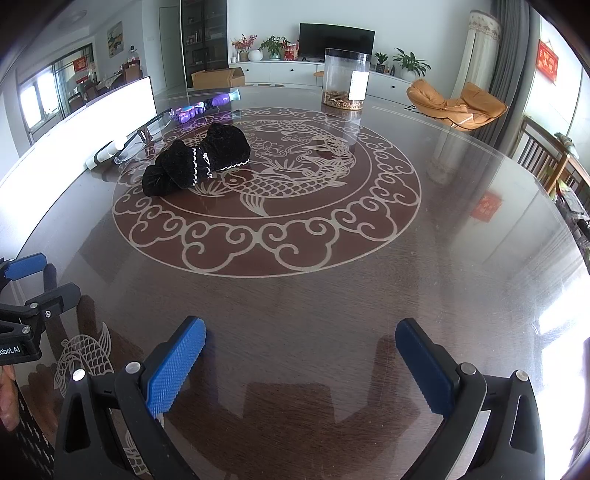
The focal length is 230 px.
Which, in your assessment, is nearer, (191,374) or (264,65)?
(191,374)

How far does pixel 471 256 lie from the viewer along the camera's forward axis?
155 mm

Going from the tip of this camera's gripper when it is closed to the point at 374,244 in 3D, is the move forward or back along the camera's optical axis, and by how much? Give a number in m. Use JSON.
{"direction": "forward", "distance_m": 0.028}

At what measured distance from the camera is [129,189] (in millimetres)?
194

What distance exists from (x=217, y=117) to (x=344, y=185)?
26.9 cm

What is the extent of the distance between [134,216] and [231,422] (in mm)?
187

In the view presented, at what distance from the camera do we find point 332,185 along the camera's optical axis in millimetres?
198

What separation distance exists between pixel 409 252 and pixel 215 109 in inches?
16.27

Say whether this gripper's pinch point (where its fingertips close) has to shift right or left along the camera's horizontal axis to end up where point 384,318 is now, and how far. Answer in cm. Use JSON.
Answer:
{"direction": "right", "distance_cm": 4.9}

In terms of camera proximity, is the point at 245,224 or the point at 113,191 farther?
the point at 113,191

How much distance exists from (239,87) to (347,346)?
65.1cm

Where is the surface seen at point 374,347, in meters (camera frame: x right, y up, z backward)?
(0.042, -0.051, -0.113)

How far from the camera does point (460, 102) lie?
4.372 feet

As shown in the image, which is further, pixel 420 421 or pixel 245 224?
pixel 245 224

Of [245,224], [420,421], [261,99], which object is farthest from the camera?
[261,99]

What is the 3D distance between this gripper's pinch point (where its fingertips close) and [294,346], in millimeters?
20

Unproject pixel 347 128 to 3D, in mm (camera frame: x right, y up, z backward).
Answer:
(72, 182, -291)

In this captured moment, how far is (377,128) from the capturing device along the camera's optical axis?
0.305 m

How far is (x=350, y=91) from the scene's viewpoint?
32.9 centimetres

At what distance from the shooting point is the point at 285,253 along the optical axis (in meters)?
0.149

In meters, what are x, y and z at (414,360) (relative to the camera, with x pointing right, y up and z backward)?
(0.052, -0.048, -0.084)

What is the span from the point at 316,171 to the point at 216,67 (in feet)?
11.104

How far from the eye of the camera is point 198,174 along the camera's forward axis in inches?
6.90

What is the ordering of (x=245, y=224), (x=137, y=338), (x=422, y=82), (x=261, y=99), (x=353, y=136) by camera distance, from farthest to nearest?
(x=422, y=82)
(x=261, y=99)
(x=353, y=136)
(x=245, y=224)
(x=137, y=338)

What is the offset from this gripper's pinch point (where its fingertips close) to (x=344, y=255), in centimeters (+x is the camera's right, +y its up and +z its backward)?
(2.9, 3.5, -2.1)

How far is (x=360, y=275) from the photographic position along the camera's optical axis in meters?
0.141
